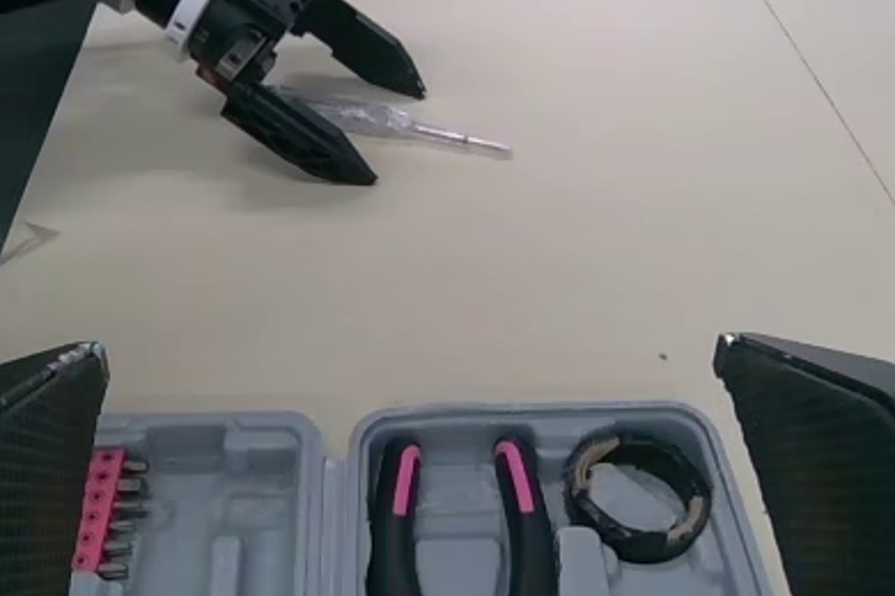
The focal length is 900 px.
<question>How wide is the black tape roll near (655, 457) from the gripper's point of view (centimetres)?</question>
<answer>I'd estimate 4.5 centimetres.</answer>
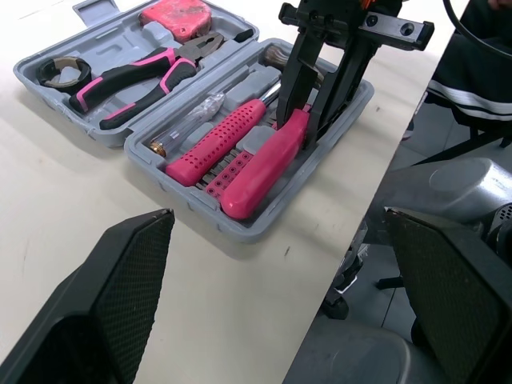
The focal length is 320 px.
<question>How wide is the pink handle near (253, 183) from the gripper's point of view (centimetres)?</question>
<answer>I'd estimate 2.1 centimetres.</answer>
